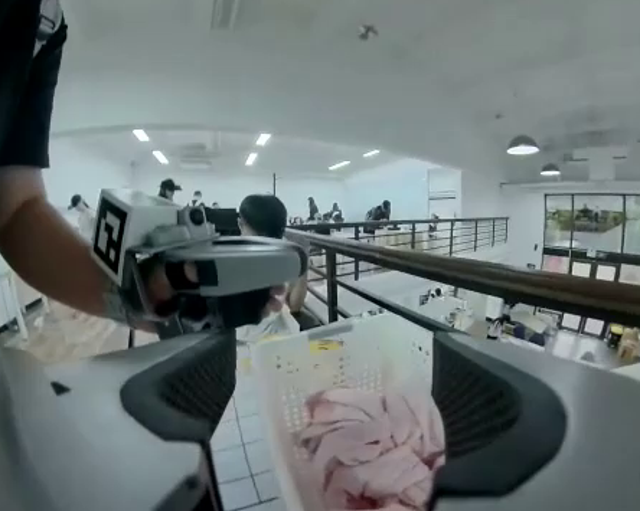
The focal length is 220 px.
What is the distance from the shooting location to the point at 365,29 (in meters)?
1.318

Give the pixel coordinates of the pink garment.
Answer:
(371, 457)

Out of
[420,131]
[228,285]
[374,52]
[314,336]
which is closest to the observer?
[228,285]

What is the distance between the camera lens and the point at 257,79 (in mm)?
1996

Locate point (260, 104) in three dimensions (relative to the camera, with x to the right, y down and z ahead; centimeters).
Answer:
(-72.3, -173.1, 210.9)

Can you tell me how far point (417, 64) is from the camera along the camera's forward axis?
2367mm

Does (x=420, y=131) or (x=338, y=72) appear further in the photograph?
(x=420, y=131)

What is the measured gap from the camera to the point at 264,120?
2.193 meters

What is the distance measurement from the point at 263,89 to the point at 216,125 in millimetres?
693

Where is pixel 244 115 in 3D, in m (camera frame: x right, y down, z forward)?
(-0.888, -1.563, 2.093)

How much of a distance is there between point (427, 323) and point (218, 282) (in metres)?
0.691

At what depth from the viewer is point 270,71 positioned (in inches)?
78.92

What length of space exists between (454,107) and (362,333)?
4761 mm

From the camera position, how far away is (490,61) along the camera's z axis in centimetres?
190.5

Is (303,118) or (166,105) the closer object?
(166,105)

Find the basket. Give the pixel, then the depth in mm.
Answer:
(304, 372), 324 mm

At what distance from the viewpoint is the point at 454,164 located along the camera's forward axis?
3.579 meters

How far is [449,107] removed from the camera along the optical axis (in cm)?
307.5

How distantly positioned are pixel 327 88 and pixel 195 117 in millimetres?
1672
